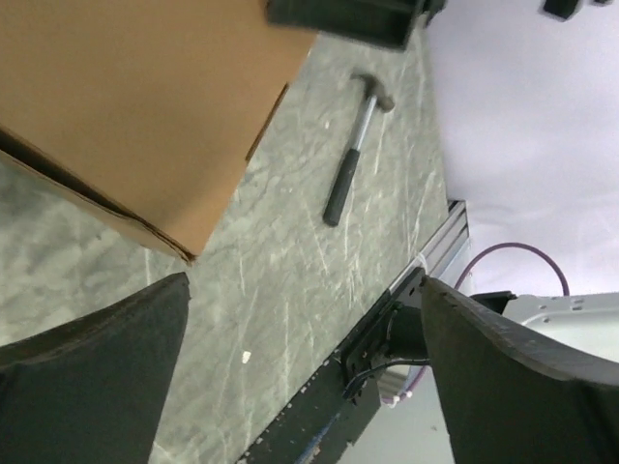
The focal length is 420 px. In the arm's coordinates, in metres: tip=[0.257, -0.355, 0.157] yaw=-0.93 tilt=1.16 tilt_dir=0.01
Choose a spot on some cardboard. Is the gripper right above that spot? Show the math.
Cardboard: at (118, 92)
Going straight down, the gripper lands at: (102, 254)
Offset right in the image ≈ -0.022 m, after correcting for the viewing angle (in raw pixels, the point is right of the landing spot)
Offset up in the image ≈ 0.075 m
Image right, in the arm's axes = (cos(yaw), sin(yaw)) = (cos(-0.93), sin(-0.93)) = (0.598, -0.802)
Image up, in the arm's axes = (-sin(yaw), cos(yaw)) = (0.802, 0.598)
Move = offset right · image right + offset up · image up = -0.022 · (0.598, -0.802) + 0.075 · (0.802, 0.598) = (0.047, 0.062) m
Goal = tip + move = (0.257, -0.355) + (0.047, 0.062) = (0.304, -0.293) m
Distance to move = √(0.047² + 0.062²) = 0.078 m
Lined up (within 0.02 m)? 0.078 ≥ 0.02, so no
